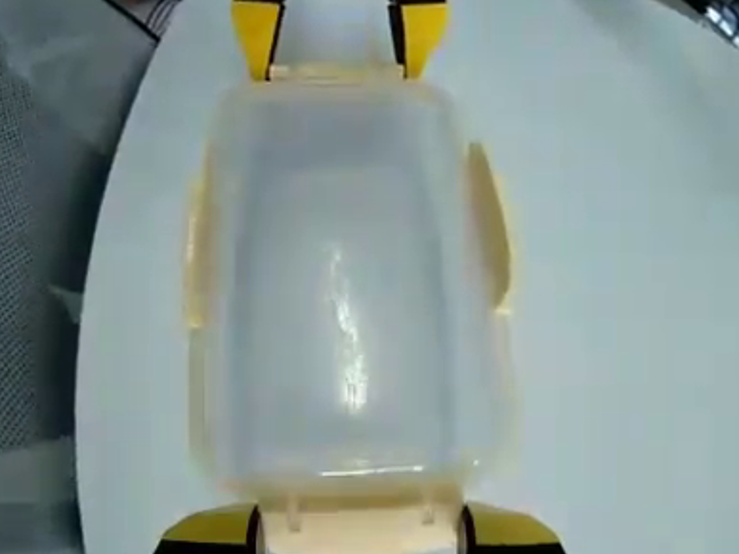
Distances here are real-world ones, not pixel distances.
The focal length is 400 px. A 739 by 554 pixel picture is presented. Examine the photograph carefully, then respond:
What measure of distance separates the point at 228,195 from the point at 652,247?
0.29 metres

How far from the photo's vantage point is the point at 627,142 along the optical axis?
283 mm

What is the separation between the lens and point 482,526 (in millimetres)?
85

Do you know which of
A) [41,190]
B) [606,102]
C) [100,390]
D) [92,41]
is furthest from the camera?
[606,102]

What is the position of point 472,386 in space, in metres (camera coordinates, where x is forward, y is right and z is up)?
(0.199, 0.054, -0.056)

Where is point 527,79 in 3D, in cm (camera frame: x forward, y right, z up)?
(29.9, 13.5, 17.3)

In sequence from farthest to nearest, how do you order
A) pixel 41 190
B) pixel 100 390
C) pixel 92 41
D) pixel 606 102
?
pixel 606 102, pixel 92 41, pixel 41 190, pixel 100 390

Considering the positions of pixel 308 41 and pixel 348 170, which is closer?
pixel 348 170

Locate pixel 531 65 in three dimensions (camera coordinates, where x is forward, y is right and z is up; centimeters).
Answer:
(30.8, 14.5, 19.4)

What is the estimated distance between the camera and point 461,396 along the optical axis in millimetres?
197

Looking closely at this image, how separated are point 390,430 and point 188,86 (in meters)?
0.29

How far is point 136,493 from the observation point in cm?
16.6

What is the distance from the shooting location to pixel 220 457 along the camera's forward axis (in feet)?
0.58

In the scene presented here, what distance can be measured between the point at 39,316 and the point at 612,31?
640mm

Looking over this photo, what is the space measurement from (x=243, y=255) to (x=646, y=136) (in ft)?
1.16

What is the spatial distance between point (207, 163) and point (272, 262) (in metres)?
0.09

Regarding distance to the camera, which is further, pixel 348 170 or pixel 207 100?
pixel 207 100

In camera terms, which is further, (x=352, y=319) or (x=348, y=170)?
(x=348, y=170)

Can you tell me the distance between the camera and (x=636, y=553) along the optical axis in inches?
6.45

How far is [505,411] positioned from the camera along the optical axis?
0.641 feet

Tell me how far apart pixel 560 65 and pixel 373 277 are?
28.9 cm

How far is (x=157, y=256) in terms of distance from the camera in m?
0.22

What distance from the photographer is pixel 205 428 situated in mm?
183
